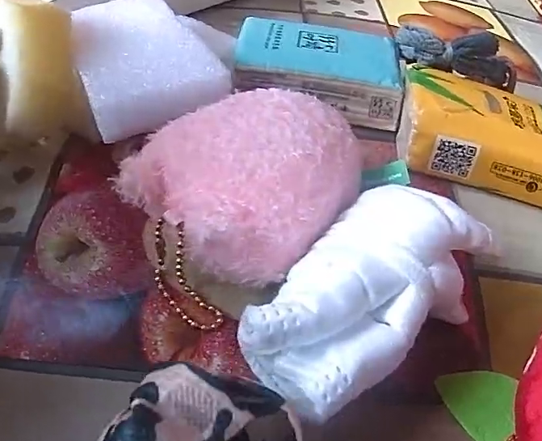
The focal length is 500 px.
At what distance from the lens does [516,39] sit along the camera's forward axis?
1.024ft

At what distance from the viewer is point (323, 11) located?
1.006 feet

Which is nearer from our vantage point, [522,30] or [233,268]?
[233,268]

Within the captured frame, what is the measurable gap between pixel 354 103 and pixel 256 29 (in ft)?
0.184

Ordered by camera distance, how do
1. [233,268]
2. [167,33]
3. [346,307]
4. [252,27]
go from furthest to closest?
[252,27]
[167,33]
[233,268]
[346,307]

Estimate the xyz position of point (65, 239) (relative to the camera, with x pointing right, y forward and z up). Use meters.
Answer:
(-0.070, 0.163, -0.005)

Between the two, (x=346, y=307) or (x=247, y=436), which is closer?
(x=247, y=436)

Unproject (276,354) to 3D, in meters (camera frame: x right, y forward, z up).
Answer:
(0.001, 0.105, -0.029)

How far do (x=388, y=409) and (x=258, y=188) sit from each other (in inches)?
2.70

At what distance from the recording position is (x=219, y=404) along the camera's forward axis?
0.285 ft

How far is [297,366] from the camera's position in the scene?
10.3cm

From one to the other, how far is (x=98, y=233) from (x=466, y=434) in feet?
0.440

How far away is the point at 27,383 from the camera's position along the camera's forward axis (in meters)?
0.126

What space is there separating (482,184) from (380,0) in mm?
204

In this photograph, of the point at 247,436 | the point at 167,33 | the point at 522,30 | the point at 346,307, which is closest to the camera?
the point at 247,436

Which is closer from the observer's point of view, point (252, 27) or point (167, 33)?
point (167, 33)

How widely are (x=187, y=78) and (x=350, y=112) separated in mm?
73

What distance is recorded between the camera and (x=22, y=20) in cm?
16.6

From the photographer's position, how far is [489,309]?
0.153 m

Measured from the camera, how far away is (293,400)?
0.102 meters

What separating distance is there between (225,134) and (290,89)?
75 millimetres

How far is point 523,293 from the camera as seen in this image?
159 millimetres

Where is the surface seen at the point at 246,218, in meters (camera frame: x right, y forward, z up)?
(-0.006, 0.125, 0.001)
